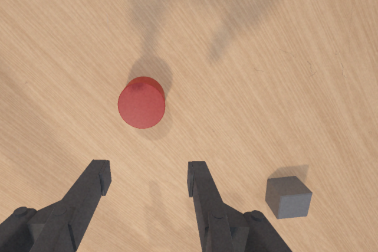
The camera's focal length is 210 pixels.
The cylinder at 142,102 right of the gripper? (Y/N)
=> N
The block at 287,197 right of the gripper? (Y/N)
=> Y
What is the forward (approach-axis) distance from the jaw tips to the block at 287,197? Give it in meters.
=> 0.077 m
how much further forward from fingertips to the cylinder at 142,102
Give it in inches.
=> 2.8 in
